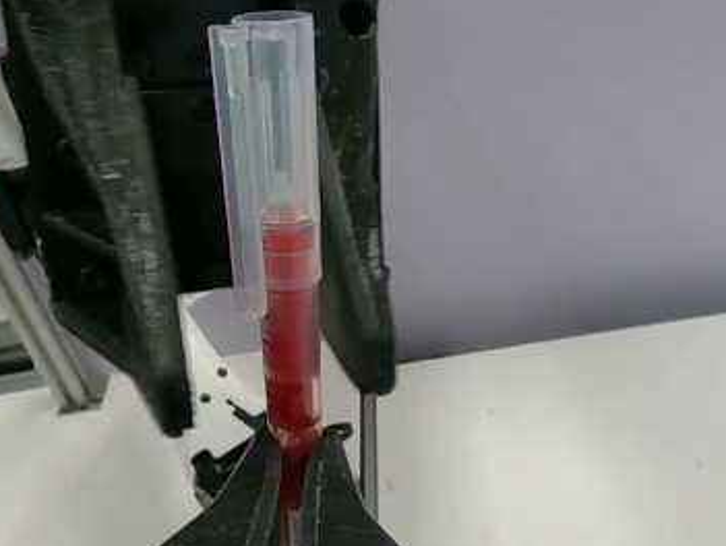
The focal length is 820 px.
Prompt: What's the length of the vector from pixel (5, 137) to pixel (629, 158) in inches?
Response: ~19.6 inches

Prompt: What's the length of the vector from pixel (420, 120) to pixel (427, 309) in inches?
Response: ~7.5 inches

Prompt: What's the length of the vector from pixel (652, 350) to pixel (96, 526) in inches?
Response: ~20.1 inches

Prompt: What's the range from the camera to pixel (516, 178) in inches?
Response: ~28.6 inches

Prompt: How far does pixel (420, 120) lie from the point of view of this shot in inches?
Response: ~27.4 inches

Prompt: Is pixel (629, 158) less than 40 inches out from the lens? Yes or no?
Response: yes

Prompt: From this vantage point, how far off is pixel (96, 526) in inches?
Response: ~26.6 inches

